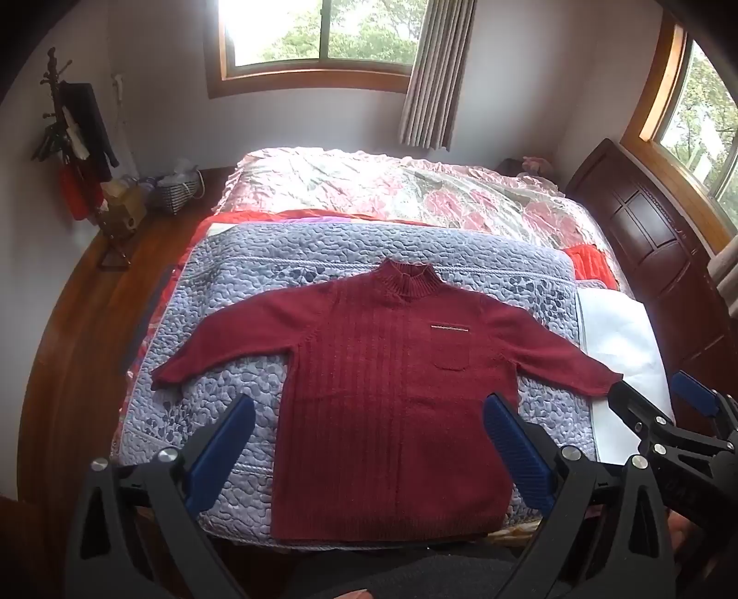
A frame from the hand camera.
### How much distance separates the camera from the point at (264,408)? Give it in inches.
19.0 inches

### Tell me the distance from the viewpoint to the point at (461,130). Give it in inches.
65.0 inches

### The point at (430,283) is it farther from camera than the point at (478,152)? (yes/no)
no

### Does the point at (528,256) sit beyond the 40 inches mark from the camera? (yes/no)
no

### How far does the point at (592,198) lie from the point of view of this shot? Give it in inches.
47.8 inches

